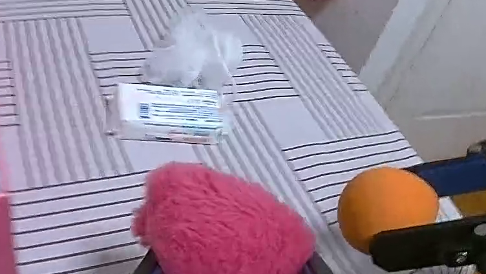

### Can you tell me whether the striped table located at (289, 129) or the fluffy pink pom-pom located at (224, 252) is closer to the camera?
the fluffy pink pom-pom

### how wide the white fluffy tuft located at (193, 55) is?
roughly 0.067 m

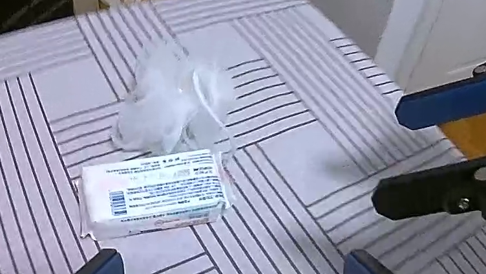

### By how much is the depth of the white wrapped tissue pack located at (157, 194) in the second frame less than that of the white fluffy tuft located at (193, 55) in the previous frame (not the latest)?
0.110 m

